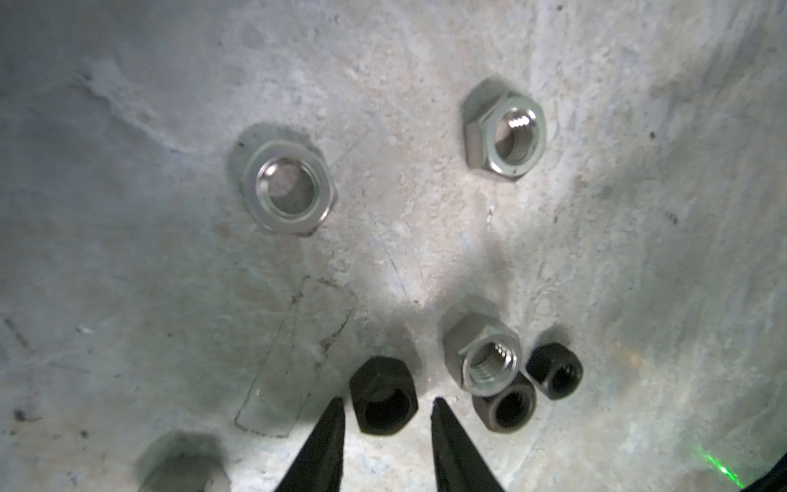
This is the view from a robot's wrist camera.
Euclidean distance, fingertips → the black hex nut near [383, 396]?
Approximately 0.5 cm

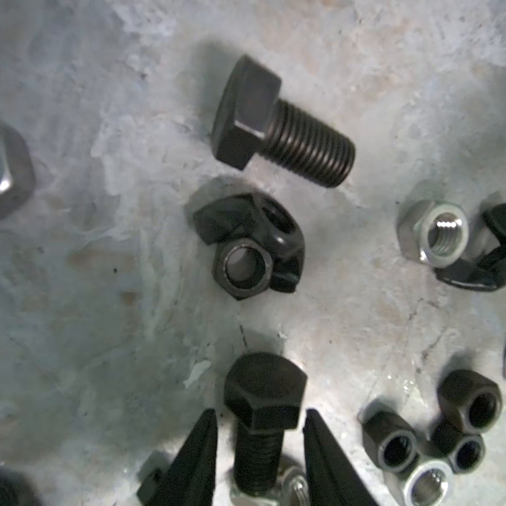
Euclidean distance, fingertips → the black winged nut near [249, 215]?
Approximately 6.4 cm

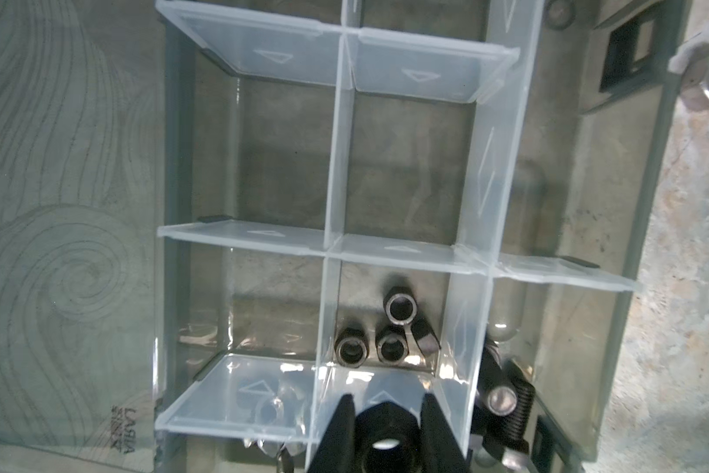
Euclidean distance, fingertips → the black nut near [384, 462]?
Approximately 1.4 cm

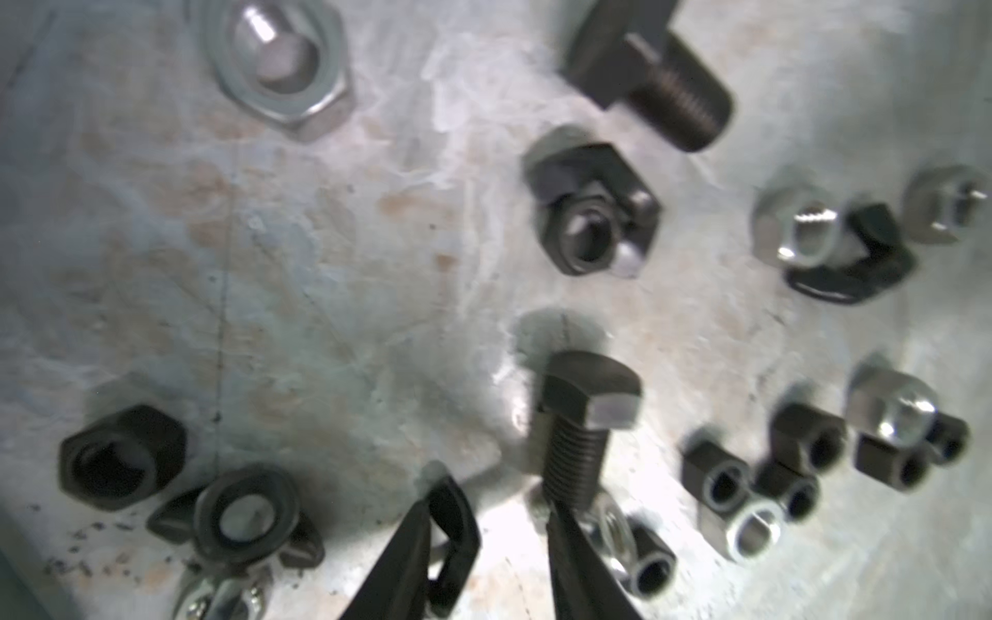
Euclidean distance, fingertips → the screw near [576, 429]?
Approximately 3.3 cm

